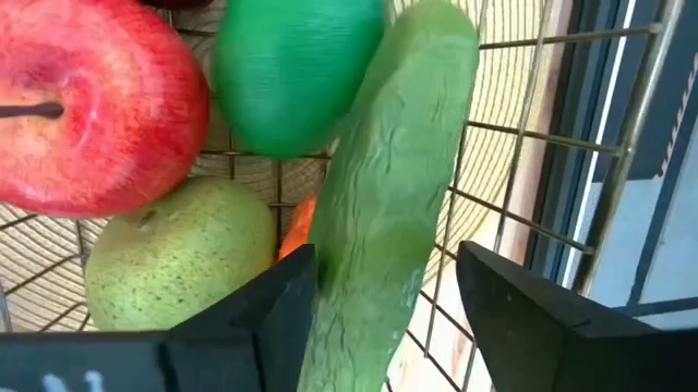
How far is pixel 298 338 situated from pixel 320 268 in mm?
29

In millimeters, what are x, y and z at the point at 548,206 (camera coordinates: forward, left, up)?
(242, -134, -6)

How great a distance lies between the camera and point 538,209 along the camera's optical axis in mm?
244

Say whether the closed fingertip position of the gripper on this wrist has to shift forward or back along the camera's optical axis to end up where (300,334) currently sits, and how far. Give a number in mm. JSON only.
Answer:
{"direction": "back", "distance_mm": 23}

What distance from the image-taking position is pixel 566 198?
0.780ft

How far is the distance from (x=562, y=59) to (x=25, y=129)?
26.1 centimetres

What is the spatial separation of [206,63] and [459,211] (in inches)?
6.77

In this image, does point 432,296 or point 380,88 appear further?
point 432,296

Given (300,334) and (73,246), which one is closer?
(300,334)

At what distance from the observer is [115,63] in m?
0.107

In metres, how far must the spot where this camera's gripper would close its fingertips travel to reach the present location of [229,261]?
0.064

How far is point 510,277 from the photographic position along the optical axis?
0.261 ft

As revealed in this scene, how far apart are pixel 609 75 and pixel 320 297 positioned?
23.4 cm

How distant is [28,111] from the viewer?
0.339 feet

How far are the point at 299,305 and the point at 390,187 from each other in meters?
0.040

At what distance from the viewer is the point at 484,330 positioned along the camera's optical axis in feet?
0.290

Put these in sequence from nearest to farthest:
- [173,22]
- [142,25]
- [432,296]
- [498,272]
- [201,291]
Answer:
[498,272], [142,25], [201,291], [173,22], [432,296]

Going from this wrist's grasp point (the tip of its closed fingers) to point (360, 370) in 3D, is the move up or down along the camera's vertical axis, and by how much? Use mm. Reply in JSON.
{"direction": "down", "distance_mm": 36}

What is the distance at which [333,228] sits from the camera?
0.347 feet

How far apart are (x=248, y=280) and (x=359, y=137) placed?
0.258 feet

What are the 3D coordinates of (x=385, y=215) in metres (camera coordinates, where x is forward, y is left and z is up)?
(0.102, -0.010, -0.005)

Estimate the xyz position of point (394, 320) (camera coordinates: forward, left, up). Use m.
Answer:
(0.110, -0.013, -0.038)

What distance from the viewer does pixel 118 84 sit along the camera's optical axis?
10.9 centimetres

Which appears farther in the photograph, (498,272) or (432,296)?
(432,296)

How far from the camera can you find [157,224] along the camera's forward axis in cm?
12.7

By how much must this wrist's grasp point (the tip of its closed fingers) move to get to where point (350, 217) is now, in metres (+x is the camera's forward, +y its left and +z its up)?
(-0.007, 0.011, 0.013)

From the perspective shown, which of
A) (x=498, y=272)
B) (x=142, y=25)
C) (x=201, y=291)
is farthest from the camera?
(x=201, y=291)
